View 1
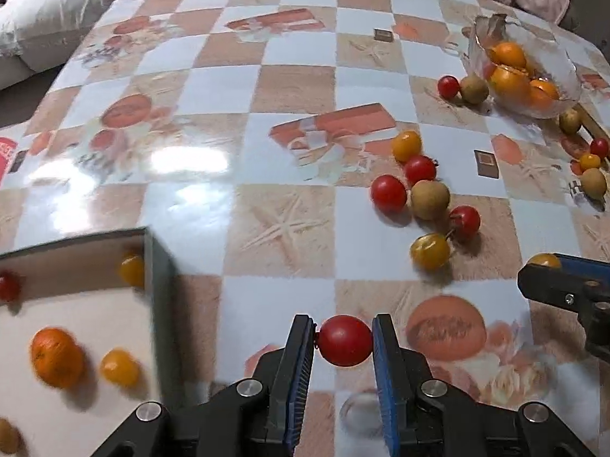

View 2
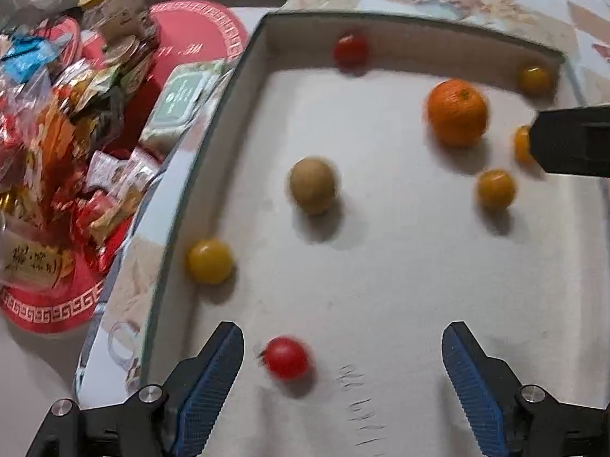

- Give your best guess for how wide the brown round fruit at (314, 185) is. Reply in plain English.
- Around 0.023 meters across.
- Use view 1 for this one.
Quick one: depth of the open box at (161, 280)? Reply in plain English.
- Around 0.163 meters.
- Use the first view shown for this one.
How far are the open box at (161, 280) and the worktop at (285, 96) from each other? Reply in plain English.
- Roughly 0.168 meters in a straight line.
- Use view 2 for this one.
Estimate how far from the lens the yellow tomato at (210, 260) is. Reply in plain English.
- About 0.146 meters from the camera.
